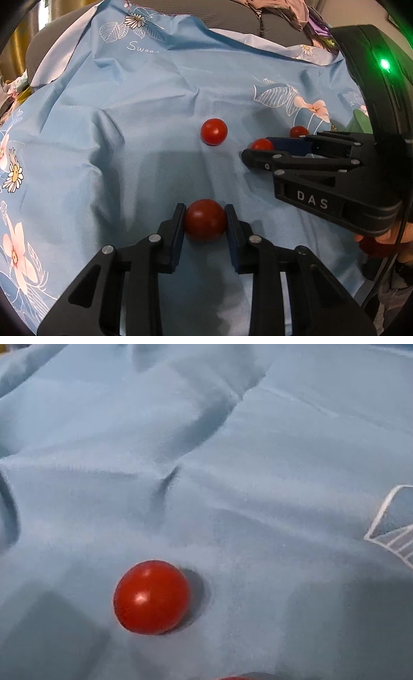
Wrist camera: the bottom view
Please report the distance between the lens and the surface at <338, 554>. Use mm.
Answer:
~135 millimetres
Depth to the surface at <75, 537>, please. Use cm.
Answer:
~16.9 centimetres
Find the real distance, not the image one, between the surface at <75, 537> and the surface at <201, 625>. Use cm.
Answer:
~7.6 centimetres
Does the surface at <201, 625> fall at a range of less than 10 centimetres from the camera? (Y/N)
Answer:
N
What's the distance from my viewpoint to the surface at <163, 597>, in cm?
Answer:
~12.6 centimetres
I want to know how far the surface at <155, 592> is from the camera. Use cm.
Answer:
~12.6 centimetres
